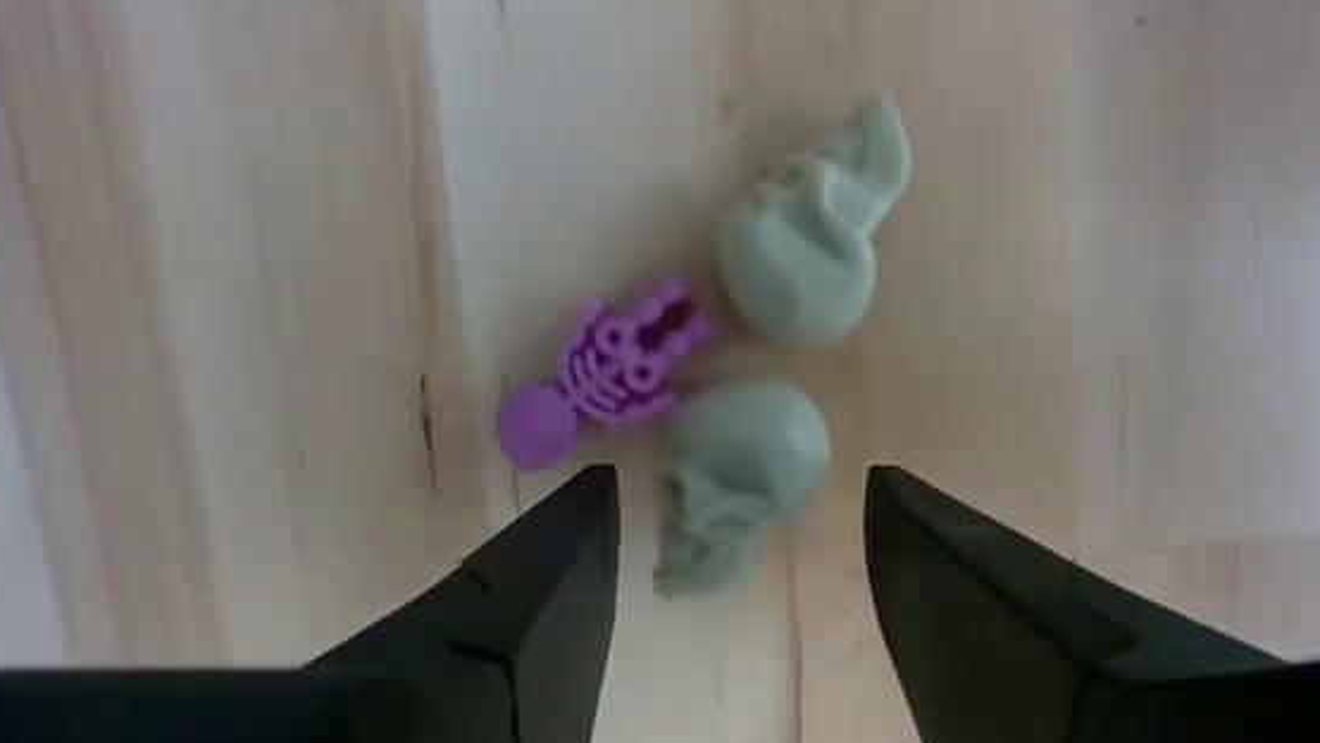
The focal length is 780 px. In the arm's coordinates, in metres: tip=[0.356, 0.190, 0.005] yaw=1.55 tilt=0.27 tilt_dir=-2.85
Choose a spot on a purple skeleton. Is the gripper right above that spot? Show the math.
Purple skeleton: pixel (611, 365)
Going straight down, the gripper lands at: (761, 509)
Offset right in the picture: about -0.020 m
Offset up in the picture: about 0.021 m
Picture right, in the arm's axes = (cos(yaw), sin(yaw)) = (cos(1.55), sin(1.55)) = (0.021, 1.000)
Picture up, in the arm's axes = (-sin(yaw), cos(yaw)) = (-1.000, 0.021)
Move = offset right * picture right + offset up * picture up = -0.020 * (0.021, 1.000) + 0.021 * (-1.000, 0.021) = (-0.021, -0.020) m
Target = tip + move = (0.356, 0.190) + (-0.021, -0.020) = (0.335, 0.170) m
Distance to move = sqrt((-0.021)^2 + (-0.020)^2) = 0.029 m
Lined up (within 0.02 m)? 0.029 >= 0.02, so no
